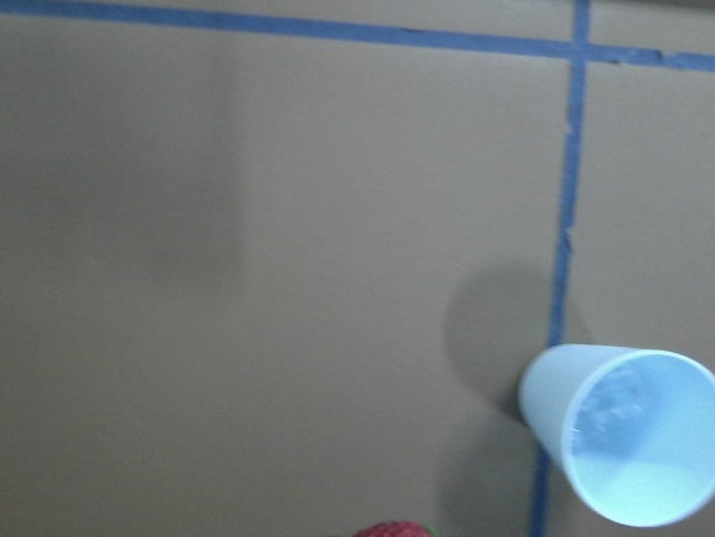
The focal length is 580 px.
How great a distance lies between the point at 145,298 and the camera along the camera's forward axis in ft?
1.023

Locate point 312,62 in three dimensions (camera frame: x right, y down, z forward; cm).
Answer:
(-2.5, -11.3, 31.5)

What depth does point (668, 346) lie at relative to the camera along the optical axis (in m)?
0.336

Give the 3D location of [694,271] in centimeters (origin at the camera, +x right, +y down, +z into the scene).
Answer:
(19.6, 0.2, 33.5)

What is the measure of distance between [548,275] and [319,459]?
0.165 meters

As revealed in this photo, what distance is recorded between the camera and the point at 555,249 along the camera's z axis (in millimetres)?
329

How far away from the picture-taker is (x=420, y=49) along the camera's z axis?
1.048 feet

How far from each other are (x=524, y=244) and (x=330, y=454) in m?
0.160

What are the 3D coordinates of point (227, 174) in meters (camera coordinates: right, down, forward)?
(-0.071, -0.051, 0.313)

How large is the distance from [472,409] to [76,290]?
227 mm

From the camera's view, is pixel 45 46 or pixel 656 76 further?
pixel 656 76

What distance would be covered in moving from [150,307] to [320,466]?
128 millimetres

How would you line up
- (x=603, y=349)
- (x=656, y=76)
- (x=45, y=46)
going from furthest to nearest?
(x=656, y=76) > (x=45, y=46) > (x=603, y=349)

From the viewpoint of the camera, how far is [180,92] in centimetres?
31.0

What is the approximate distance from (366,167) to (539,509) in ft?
0.714

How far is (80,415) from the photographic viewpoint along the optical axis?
311 millimetres

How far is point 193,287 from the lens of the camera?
314 mm

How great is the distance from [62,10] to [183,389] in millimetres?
212

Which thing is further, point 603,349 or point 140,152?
point 140,152

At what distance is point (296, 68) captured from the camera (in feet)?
1.032

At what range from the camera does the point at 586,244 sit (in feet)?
1.083

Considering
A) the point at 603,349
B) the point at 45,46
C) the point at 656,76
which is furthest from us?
the point at 656,76

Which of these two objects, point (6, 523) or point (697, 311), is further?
point (697, 311)
